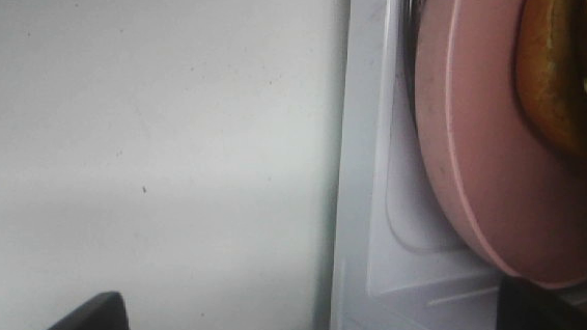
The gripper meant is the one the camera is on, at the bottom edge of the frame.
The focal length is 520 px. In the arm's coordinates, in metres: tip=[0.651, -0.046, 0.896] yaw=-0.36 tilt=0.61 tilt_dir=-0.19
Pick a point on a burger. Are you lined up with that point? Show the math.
Burger: pixel (577, 56)
Where the gripper would land if it went straight down: (134, 196)
Offset right in the image ≈ 0.183 m
Offset up in the image ≈ 0.057 m
Image right, in the arm's axes = (cos(yaw), sin(yaw)) = (cos(-0.36), sin(-0.36)) = (0.936, -0.352)
Image up, in the arm's axes = (-sin(yaw), cos(yaw)) = (0.352, 0.936)
Move = offset right * image right + offset up * image up = 0.183 * (0.936, -0.352) + 0.057 * (0.352, 0.936) = (0.191, -0.011) m
Target = tip + move = (0.651, -0.046) + (0.191, -0.011) = (0.842, -0.057) m
Length of the move = sqrt(0.191^2 + (-0.011)^2) = 0.191 m
Lined up (within 0.02 m)? 0.191 >= 0.02, so no
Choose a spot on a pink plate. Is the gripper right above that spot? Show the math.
Pink plate: pixel (551, 217)
Where the gripper would land if it went straight down: (134, 196)
Offset right in the image ≈ 0.203 m
Offset up in the image ≈ -0.027 m
Image right, in the arm's axes = (cos(yaw), sin(yaw)) = (cos(-0.36), sin(-0.36)) = (0.936, -0.352)
Image up, in the arm's axes = (-sin(yaw), cos(yaw)) = (0.352, 0.936)
Move = offset right * image right + offset up * image up = 0.203 * (0.936, -0.352) + (-0.027) * (0.352, 0.936) = (0.181, -0.097) m
Target = tip + move = (0.651, -0.046) + (0.181, -0.097) = (0.832, -0.143) m
Length of the move = sqrt(0.181^2 + (-0.097)^2) = 0.205 m
Lined up (within 0.02 m)? 0.205 >= 0.02, so no
